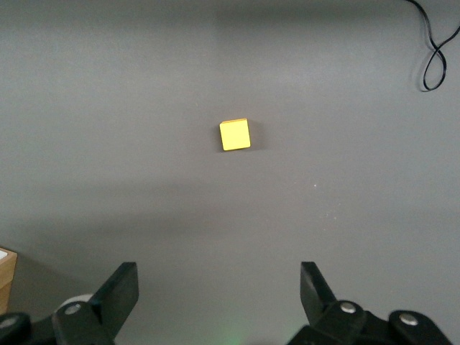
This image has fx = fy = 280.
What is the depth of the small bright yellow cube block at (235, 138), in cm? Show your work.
Physical size ≈ 5.2 cm
Edge pixels: (233, 120), (237, 149)
Apparent size = √((237 − 233)² + (149 − 120)²) = 29 px
Depth = focal length × physical size ÷ apparent size = 280 × 5.2 ÷ 29 = 50.2 cm
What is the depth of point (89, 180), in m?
0.598
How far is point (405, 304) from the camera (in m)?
0.640
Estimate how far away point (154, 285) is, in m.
0.655
